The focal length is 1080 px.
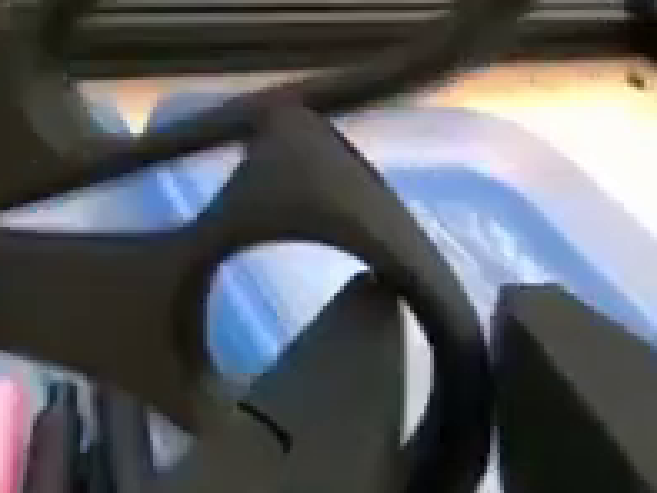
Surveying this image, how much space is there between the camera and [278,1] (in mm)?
376

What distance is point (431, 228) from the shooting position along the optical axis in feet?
1.026

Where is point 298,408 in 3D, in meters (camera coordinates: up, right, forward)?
(-0.011, -0.002, 0.075)

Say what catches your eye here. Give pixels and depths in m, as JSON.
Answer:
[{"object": "black-handled scissors", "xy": [198, 51], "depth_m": 0.354}]

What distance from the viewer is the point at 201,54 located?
35.5 centimetres

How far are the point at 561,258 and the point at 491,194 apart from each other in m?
0.030

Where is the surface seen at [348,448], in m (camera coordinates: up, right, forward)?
(-0.012, 0.001, 0.069)

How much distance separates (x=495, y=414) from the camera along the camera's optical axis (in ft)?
0.333

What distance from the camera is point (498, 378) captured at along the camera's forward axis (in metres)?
0.101

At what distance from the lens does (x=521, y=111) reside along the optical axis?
0.385 meters

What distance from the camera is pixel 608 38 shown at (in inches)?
17.27

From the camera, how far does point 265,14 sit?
36.4cm
